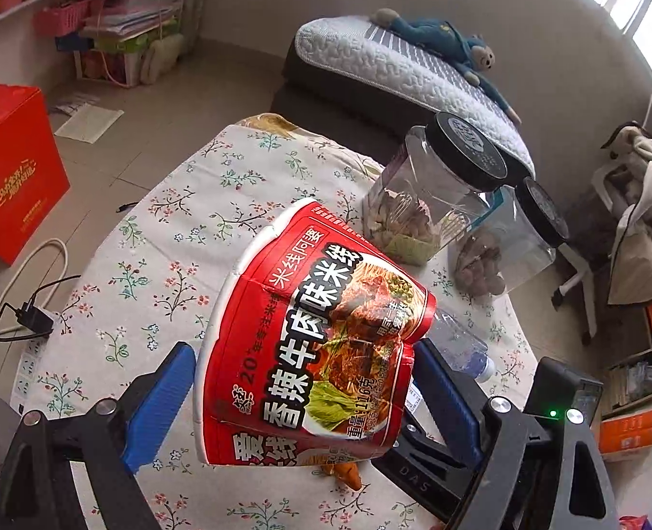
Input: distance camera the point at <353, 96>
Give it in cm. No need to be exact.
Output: Roughly 49 cm from the viewpoint.
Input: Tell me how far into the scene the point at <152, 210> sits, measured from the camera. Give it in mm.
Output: Somewhere near 276 mm.
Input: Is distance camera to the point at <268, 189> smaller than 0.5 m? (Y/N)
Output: Y
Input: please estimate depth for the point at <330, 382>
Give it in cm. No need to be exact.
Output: Estimated at 10 cm.
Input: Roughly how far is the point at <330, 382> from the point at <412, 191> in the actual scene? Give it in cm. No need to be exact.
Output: Roughly 22 cm.
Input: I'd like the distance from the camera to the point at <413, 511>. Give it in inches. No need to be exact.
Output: It's roughly 8 in from the lens.
